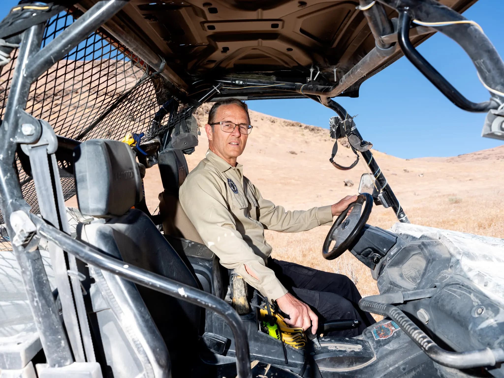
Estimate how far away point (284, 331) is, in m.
2.076
